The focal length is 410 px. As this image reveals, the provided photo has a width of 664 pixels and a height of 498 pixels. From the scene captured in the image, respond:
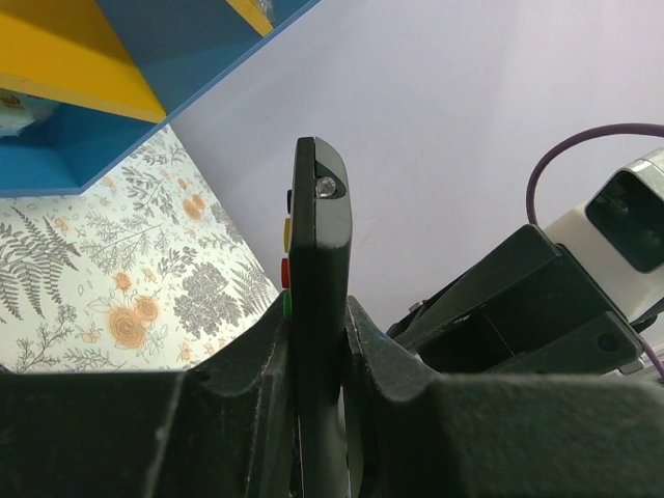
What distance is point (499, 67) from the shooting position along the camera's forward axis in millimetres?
678

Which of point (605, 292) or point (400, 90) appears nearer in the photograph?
point (605, 292)

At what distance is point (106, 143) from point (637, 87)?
78.2 cm

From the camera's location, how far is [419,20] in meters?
0.684

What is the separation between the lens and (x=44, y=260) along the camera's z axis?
1.187 feet

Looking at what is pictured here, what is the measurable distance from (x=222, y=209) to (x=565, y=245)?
0.635 meters

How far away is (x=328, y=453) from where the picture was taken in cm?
11.2

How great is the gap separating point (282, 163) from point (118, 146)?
38.6cm

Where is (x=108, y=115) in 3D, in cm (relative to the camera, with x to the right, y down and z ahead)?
(-21.9, -13.9, 40.9)

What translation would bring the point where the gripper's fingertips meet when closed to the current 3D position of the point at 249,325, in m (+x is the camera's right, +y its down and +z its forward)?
(-0.111, 0.091, 0.466)

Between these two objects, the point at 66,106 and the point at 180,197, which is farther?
the point at 180,197

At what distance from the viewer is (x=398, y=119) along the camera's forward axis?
0.722 m

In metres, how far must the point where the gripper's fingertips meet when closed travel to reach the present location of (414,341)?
0.065

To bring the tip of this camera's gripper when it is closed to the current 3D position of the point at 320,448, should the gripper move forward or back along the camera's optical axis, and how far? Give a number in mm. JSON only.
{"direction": "back", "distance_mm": 38}

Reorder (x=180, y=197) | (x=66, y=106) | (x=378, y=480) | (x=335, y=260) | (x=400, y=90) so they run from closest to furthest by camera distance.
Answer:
1. (x=378, y=480)
2. (x=335, y=260)
3. (x=66, y=106)
4. (x=180, y=197)
5. (x=400, y=90)

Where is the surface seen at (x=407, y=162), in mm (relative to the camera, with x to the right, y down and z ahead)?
(150, -163, 734)

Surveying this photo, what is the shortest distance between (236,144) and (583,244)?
686 millimetres

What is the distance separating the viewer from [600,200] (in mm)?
189

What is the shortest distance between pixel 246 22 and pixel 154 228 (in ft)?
0.942

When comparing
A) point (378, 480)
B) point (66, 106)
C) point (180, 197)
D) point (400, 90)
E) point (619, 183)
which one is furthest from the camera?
point (400, 90)

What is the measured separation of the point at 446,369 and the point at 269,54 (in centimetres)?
68.9

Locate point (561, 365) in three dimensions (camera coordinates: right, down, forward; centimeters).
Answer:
(10.6, 5.0, 17.9)

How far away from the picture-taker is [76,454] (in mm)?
30

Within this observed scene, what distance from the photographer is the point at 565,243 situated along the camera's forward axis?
7.94 inches

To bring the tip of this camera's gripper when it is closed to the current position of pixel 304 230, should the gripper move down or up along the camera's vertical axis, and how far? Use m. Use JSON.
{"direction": "up", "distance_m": 0.023}

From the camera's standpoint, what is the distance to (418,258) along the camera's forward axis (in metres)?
0.765

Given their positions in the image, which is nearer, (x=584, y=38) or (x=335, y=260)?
(x=335, y=260)
